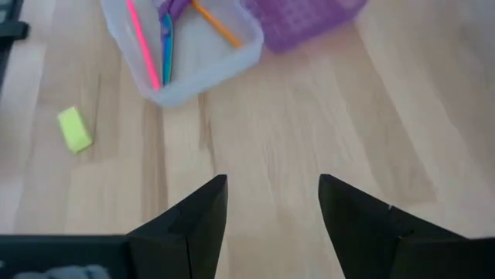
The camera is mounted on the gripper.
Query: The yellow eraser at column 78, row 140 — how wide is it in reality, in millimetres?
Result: 21 mm
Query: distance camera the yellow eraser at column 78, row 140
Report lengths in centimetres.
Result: 24.5 cm
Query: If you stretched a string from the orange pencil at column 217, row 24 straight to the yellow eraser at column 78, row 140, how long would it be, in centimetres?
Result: 19.5 cm
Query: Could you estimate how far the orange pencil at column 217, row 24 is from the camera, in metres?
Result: 0.291 m
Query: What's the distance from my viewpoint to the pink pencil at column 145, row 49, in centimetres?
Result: 28.9 cm
